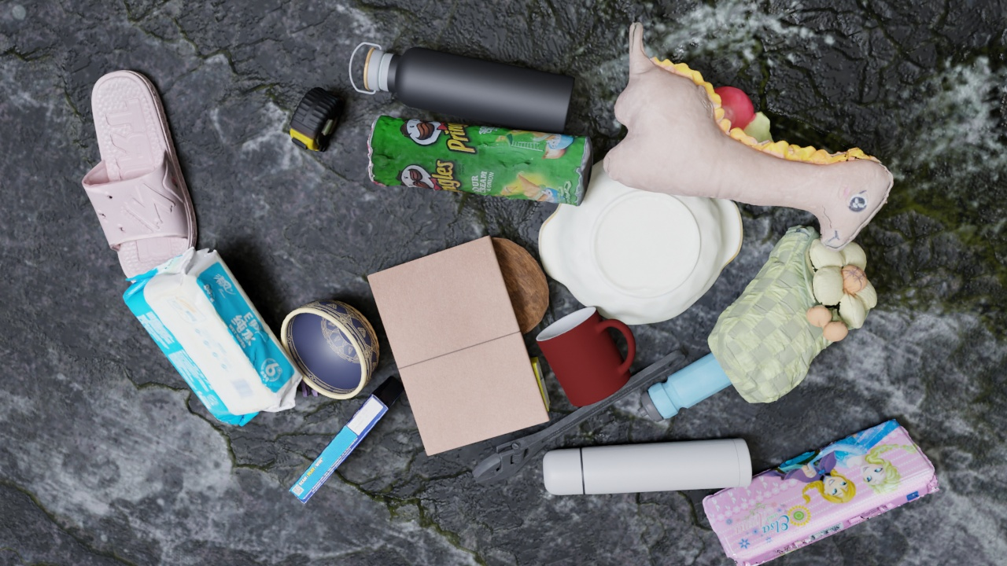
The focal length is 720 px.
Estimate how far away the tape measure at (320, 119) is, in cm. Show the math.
Edges: (328, 91), (302, 147)
Physical size across the line of sight ≈ 6.5 cm
Size in the image = sqrt((328 - 302)^2 + (147 - 91)^2) = 62 px
Depth = focal length * physical size / size in the image = 720 * 6.5 / 62 = 75.5 cm
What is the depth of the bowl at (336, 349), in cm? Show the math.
Edges: (281, 342), (378, 342)
Physical size across the line of sight ≈ 10.7 cm
Size in the image = 378 - 281 = 97 px
Depth = focal length * physical size / size in the image = 720 * 10.7 / 97 = 79.4 cm
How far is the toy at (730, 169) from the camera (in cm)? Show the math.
Edges: (618, 96), (857, 235)
Physical size across the line of sight ≈ 26.0 cm
Size in the image = sqrt((857 - 618)^2 + (235 - 96)^2) = 276 px
Depth = focal length * physical size / size in the image = 720 * 26.0 / 276 = 67.8 cm
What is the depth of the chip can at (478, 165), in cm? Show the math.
Edges: (367, 147), (590, 171)
Physical size across the line of sight ≈ 23.0 cm
Size in the image = sqrt((590 - 367)^2 + (171 - 147)^2) = 224 px
Depth = focal length * physical size / size in the image = 720 * 23.0 / 224 = 73.9 cm
